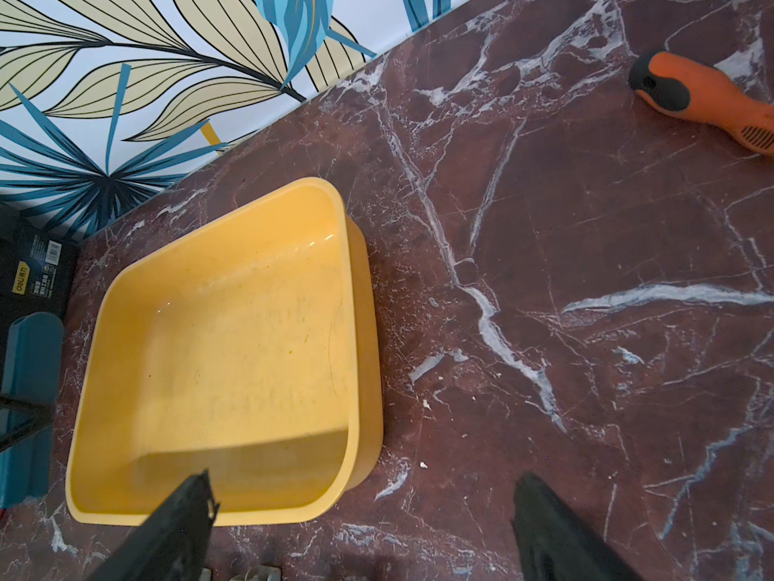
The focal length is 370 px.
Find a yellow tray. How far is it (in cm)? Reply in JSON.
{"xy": [232, 383], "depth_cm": 39.5}
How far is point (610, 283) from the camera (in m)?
0.252
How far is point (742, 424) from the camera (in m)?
0.201
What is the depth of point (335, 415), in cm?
32.5
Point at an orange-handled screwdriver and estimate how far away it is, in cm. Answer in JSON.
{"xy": [687, 89], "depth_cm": 23.8}
